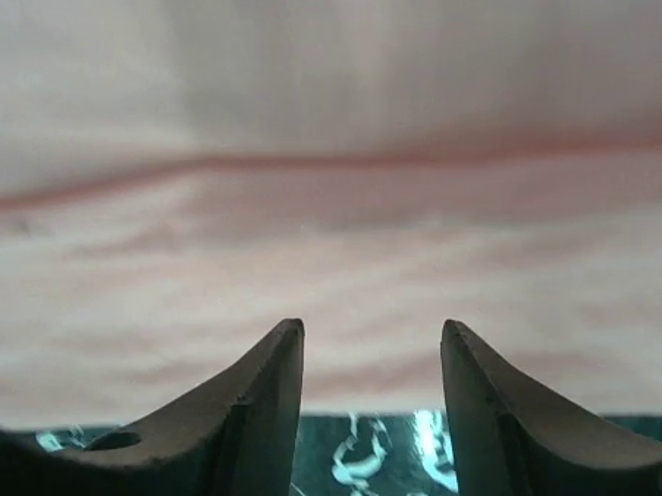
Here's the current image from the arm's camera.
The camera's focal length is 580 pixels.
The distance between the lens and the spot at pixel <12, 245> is 19.1 cm.
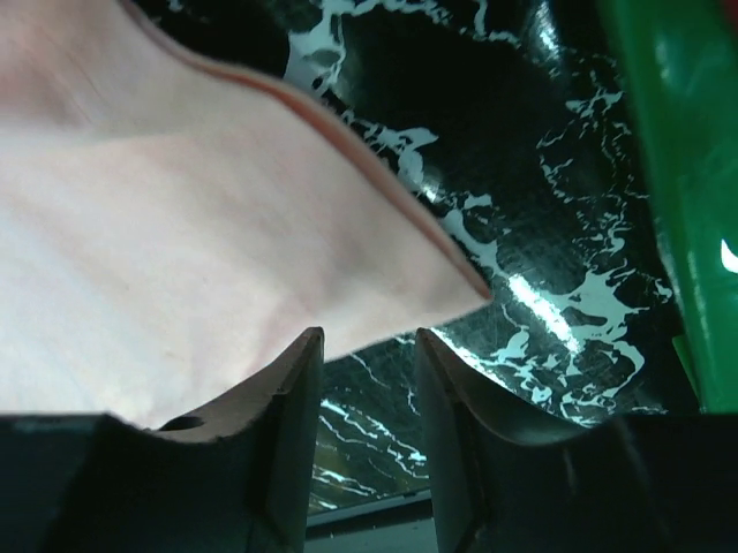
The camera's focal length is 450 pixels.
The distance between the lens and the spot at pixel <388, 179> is 12.9 cm.
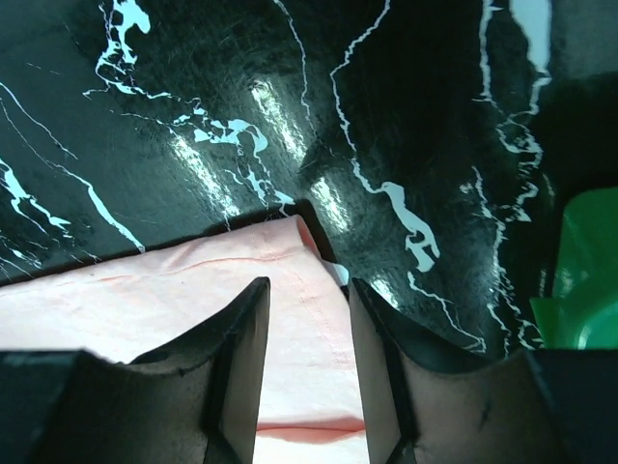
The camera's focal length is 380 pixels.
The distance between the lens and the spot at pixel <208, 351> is 7.8 cm.
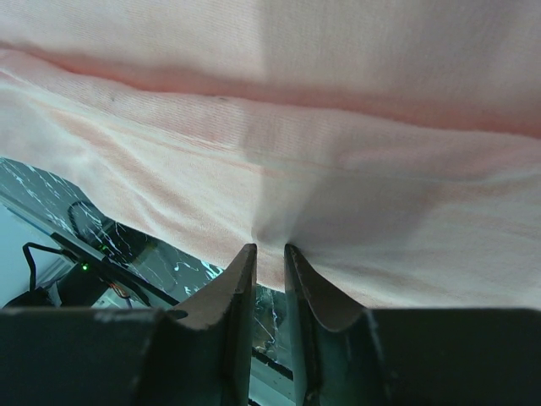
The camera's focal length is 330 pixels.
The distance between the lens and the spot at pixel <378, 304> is 14.6 cm.
